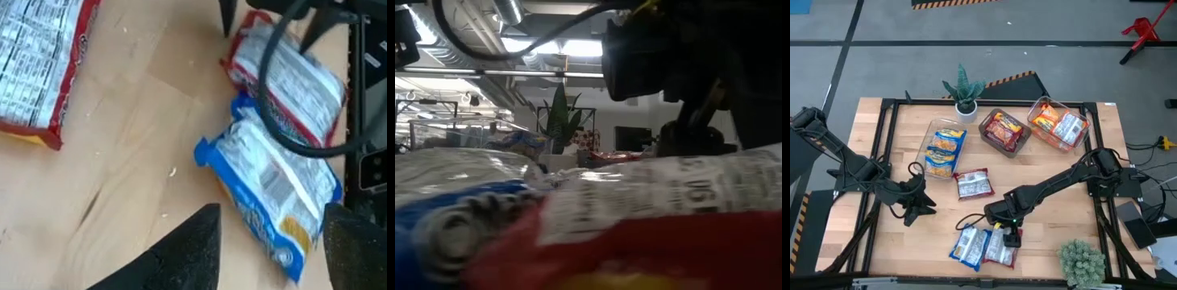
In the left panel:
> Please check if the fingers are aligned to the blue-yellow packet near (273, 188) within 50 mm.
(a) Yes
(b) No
(b)
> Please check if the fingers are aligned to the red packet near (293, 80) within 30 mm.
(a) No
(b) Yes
(a)
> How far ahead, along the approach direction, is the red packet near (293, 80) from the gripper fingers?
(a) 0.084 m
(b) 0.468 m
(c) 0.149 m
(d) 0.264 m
(d)
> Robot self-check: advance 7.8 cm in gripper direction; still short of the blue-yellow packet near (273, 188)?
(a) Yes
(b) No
(a)
